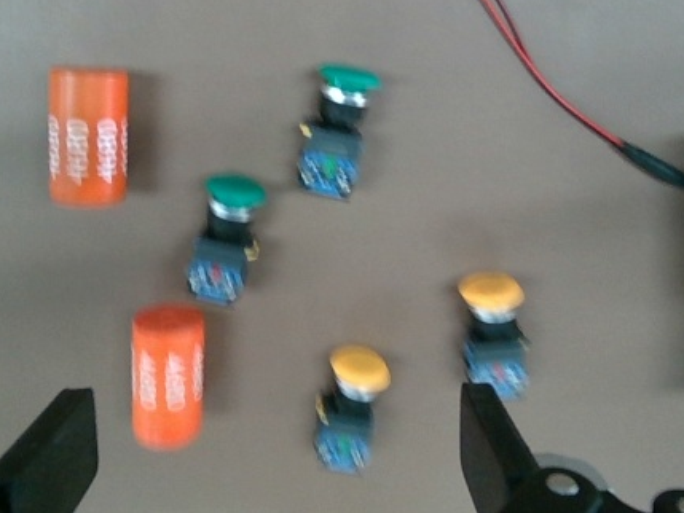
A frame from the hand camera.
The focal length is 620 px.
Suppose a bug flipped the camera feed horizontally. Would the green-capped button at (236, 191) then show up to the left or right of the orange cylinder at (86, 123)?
left
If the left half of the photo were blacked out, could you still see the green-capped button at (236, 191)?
no
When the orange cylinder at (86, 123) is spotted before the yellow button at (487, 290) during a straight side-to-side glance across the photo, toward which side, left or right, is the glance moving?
right
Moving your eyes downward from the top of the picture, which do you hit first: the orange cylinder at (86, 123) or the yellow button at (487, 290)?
the orange cylinder
